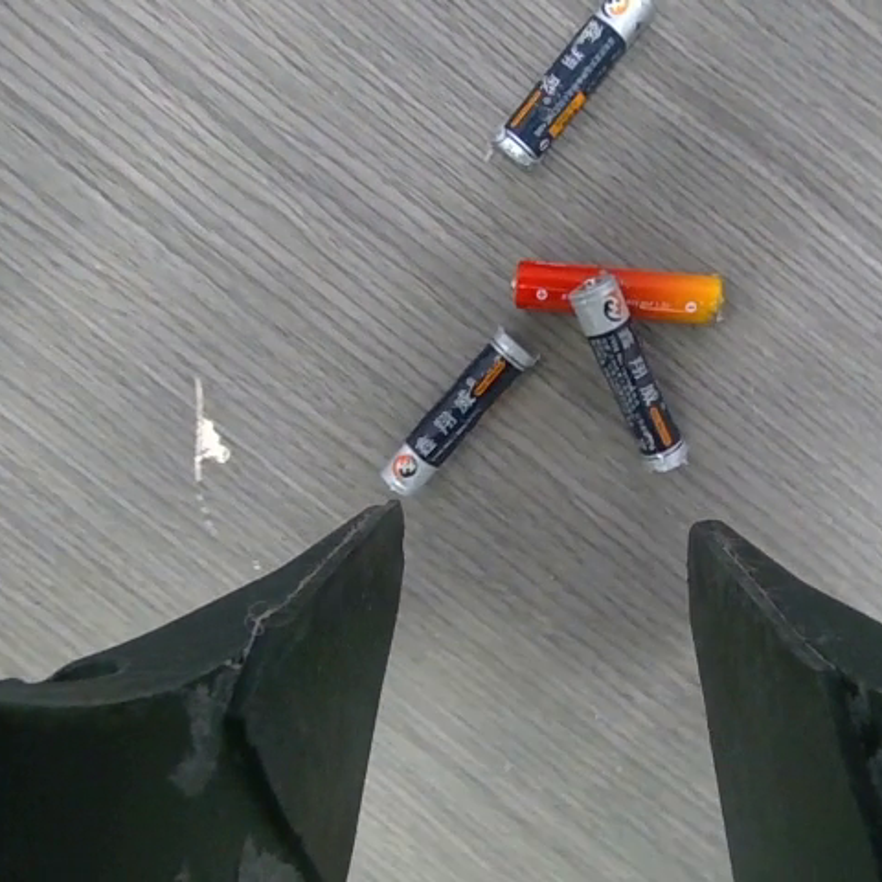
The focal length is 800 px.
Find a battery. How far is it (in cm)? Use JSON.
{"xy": [599, 304], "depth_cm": 16.1}
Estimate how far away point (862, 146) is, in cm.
16.6
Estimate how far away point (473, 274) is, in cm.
17.6
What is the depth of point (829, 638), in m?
0.09
